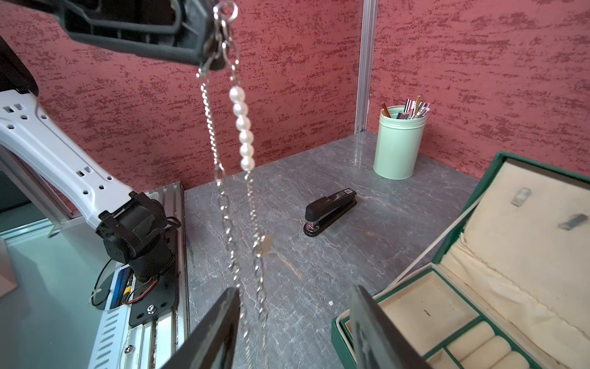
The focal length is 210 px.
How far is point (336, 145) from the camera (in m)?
0.755
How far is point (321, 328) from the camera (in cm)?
30.3
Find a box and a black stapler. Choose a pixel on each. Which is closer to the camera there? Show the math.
Box: at (490, 308), depth ≈ 25.2 cm
Black stapler: at (326, 209), depth ≈ 43.2 cm
Compare the depths: 25.2 < 43.2
Closer to the camera: box
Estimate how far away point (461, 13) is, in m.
0.484
